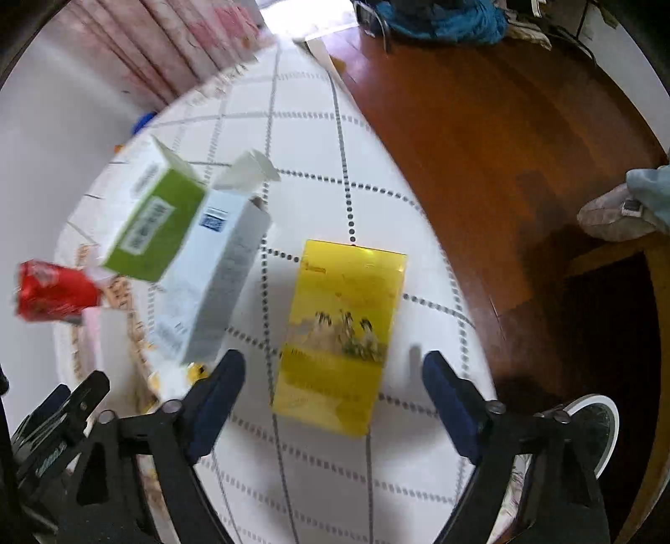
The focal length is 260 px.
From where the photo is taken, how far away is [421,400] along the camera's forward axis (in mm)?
130

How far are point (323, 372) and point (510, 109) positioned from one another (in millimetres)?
985

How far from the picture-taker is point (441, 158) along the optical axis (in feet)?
1.969

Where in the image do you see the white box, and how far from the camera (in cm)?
(218, 288), 13.6 cm

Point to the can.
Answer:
[55,290]

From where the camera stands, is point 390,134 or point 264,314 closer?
point 264,314

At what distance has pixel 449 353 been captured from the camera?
5.16 inches

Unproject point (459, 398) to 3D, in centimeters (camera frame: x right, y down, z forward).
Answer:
(4.4, 4.0, 7.6)

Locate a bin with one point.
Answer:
(603, 423)

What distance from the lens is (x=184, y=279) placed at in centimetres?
13.0

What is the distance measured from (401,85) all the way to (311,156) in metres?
0.805

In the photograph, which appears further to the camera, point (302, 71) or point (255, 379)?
point (302, 71)

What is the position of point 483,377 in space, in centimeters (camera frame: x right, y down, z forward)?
(8.8, 5.5, 12.5)

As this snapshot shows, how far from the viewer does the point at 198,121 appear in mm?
209

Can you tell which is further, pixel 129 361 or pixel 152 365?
pixel 129 361

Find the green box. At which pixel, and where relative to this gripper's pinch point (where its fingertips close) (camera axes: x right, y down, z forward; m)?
(154,226), offset (-0.119, -0.074, 0.009)

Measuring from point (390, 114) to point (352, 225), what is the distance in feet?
2.352

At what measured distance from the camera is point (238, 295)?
16.1 centimetres

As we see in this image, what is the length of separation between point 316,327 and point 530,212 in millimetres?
700

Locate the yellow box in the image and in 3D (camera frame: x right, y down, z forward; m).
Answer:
(345, 334), at (0.007, 0.026, 0.128)

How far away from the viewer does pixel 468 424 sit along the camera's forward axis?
0.065m

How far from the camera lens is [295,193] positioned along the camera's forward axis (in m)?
0.166
